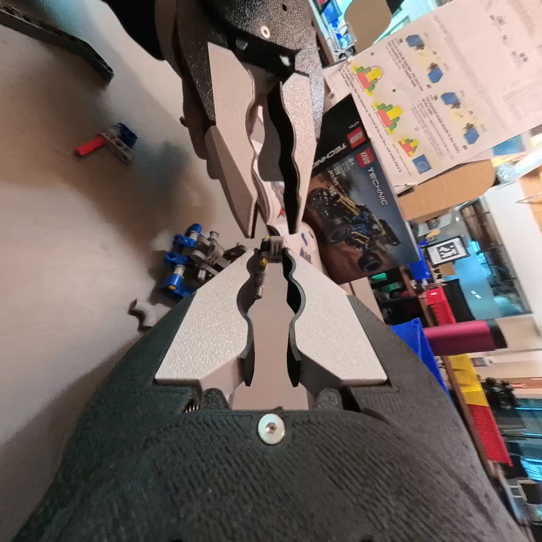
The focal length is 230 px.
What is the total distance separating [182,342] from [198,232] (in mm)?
122

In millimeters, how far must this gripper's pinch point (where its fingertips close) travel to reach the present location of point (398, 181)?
386

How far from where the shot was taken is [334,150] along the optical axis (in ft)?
1.10

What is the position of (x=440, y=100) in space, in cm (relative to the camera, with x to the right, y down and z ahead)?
(31.0, -31.2, 41.6)

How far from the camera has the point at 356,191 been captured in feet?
1.13

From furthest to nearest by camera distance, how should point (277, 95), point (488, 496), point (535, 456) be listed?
point (535, 456)
point (277, 95)
point (488, 496)

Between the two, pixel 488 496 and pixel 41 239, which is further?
pixel 41 239

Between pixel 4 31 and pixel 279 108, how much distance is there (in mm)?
169

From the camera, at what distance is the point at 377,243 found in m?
0.36

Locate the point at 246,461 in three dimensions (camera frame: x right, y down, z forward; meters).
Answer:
(-0.005, 0.038, 0.045)

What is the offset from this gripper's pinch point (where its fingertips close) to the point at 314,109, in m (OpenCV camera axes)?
(0.030, -0.096, 0.003)

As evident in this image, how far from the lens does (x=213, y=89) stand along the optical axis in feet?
0.40

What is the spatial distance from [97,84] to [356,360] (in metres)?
0.25

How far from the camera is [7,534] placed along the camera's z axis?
8.5cm

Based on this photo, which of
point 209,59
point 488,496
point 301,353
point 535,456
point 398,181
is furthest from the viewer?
point 535,456

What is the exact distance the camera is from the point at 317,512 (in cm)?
3.9

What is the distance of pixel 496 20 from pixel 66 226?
0.74 meters

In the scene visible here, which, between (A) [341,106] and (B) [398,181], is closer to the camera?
(A) [341,106]

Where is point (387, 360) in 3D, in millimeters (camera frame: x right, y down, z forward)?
(35, 27, 68)

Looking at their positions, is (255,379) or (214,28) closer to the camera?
(214,28)

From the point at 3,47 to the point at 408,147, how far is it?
50.9cm

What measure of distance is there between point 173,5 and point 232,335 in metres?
0.19

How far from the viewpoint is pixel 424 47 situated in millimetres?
424

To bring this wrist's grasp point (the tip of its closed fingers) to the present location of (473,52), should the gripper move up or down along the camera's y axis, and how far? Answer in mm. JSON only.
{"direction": "up", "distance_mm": 384}

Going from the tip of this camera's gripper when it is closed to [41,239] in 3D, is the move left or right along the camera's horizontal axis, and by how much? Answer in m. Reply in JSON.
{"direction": "left", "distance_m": 0.121}

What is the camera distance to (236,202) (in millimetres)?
139

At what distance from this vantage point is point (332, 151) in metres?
0.34
